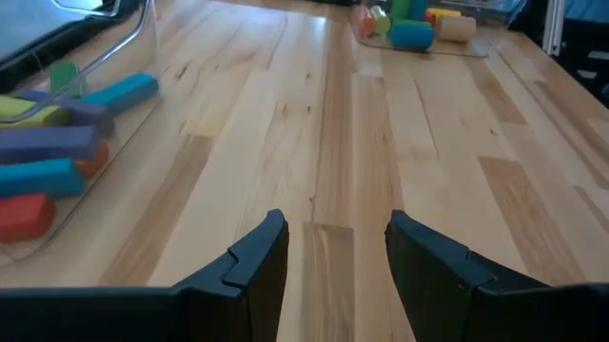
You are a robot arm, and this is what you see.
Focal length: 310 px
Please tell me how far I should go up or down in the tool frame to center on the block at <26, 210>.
3.4 centimeters down

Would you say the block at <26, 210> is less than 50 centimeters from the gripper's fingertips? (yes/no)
Yes

